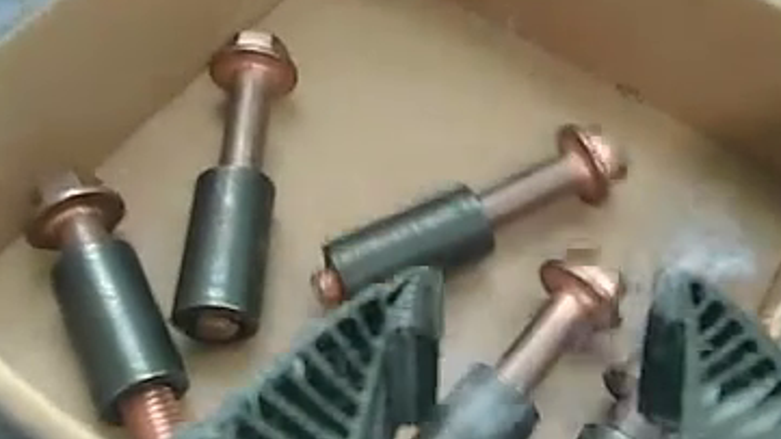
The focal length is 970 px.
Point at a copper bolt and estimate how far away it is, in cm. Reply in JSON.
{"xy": [587, 293], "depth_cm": 21.0}
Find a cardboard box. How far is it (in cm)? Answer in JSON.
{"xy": [461, 7], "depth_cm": 27.4}
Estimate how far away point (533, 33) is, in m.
0.265
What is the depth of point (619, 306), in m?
0.214
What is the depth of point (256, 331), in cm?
21.1
